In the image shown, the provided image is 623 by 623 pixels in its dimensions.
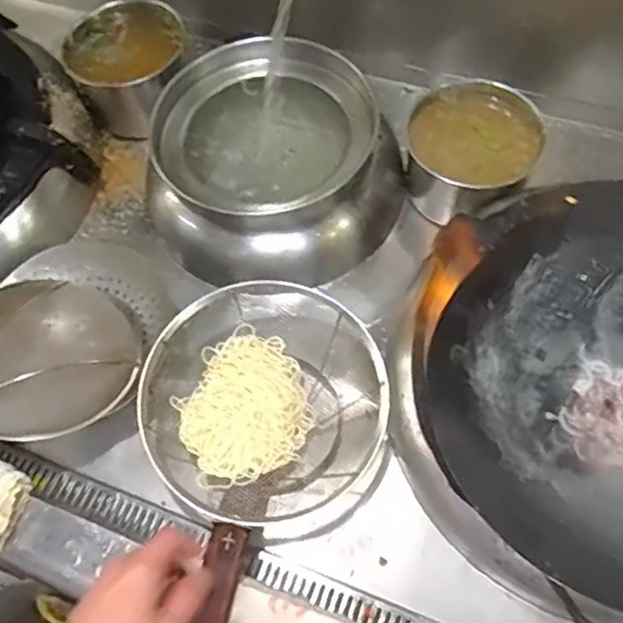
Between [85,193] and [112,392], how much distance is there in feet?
1.204

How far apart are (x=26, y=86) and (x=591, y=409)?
1017mm

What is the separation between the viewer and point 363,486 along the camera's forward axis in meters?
0.804

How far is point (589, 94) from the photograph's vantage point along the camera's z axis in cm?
114.5

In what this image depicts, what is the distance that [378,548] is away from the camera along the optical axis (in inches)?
29.86

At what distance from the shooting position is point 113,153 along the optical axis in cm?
103.6

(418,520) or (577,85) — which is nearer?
(418,520)

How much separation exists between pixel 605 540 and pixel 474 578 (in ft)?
0.644

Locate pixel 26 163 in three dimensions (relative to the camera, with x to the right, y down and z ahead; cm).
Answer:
(-39.6, -20.6, 90.3)

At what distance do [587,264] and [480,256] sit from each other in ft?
0.437

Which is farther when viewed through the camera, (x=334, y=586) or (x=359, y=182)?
(x=359, y=182)

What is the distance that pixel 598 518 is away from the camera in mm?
652

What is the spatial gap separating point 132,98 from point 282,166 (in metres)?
0.318

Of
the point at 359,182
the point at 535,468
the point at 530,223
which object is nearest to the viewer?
the point at 535,468

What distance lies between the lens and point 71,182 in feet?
3.202

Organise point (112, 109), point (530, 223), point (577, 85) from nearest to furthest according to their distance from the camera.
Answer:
1. point (530, 223)
2. point (112, 109)
3. point (577, 85)

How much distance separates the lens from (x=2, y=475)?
2.393 feet

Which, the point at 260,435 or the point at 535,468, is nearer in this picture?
the point at 535,468

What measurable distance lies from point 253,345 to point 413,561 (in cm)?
32.2

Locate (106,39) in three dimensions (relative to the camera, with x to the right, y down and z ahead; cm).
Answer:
(-32.0, -42.4, 101.2)

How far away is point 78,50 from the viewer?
39.70 inches

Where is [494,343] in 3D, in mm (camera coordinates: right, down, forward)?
(210, 37, 747)

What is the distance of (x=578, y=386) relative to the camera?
0.752 meters
